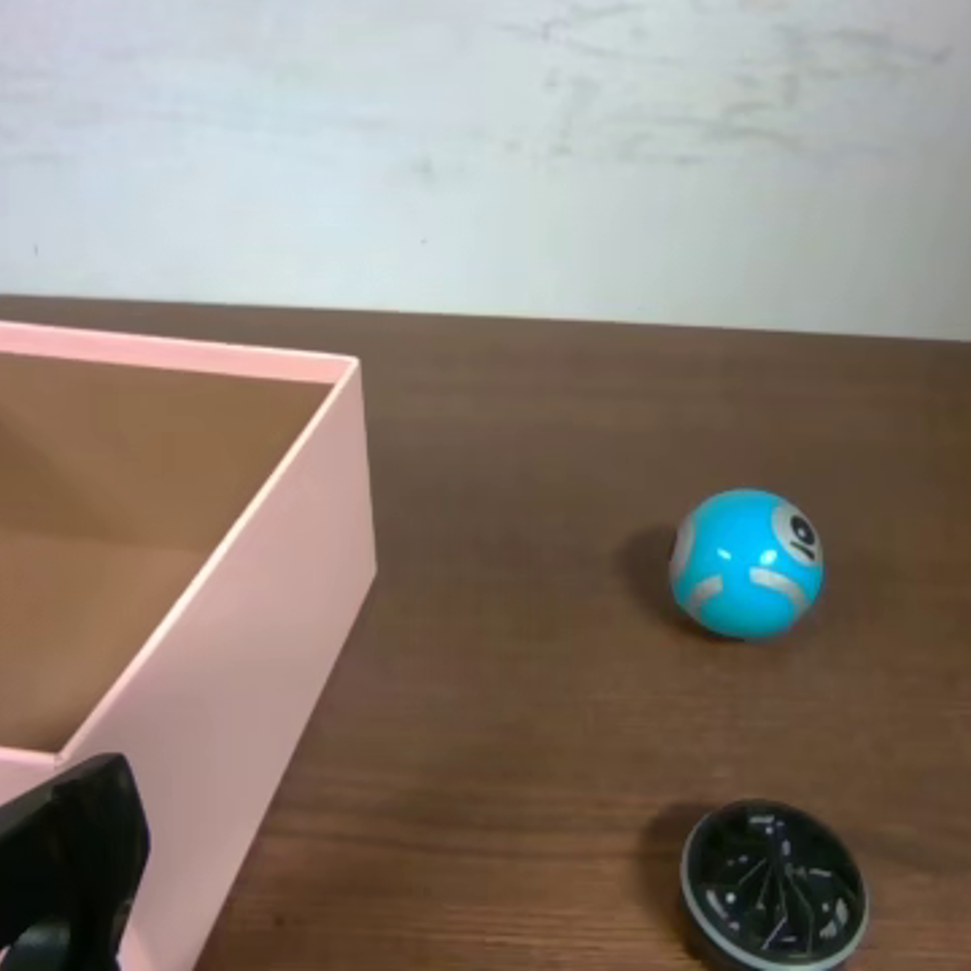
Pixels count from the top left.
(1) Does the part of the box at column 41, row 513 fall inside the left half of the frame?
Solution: yes
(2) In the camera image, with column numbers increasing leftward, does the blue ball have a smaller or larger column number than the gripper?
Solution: smaller
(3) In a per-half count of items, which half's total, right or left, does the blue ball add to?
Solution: right
